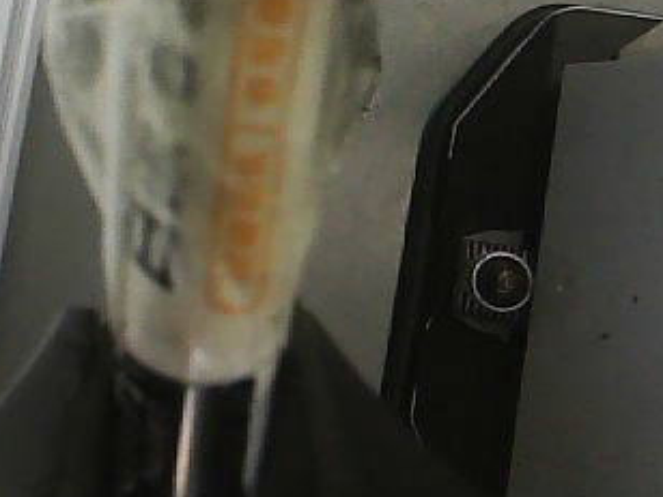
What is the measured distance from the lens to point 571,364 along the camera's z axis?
825 millimetres

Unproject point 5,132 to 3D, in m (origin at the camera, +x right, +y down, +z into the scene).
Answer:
(-0.131, -0.046, 0.412)

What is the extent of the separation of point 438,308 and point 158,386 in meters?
0.906

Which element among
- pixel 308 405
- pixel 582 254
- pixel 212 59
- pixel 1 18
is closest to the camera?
pixel 212 59

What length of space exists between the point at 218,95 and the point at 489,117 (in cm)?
91.8

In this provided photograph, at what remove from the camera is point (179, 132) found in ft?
0.263

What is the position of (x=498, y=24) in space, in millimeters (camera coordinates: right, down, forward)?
(171, -230, 1102)

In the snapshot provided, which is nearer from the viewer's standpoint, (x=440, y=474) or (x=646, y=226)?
(x=440, y=474)

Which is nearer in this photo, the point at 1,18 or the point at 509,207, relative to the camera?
the point at 1,18

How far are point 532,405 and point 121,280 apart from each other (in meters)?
0.808

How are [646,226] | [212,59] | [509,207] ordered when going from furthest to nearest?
[509,207] → [646,226] → [212,59]

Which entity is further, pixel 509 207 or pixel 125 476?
pixel 509 207

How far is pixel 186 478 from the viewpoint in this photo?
0.333ft

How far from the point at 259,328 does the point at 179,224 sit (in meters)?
0.013

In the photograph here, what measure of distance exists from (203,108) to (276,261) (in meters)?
0.017

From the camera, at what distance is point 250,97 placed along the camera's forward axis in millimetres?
78

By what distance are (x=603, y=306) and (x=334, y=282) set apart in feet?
1.165

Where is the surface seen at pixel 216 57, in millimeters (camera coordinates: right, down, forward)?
(-8, -14, 76)

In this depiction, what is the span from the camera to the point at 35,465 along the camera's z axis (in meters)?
0.086

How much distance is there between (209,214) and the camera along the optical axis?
0.276 feet

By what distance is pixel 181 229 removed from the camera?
85 mm

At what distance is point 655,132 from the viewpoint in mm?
761

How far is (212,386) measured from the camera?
0.095 meters
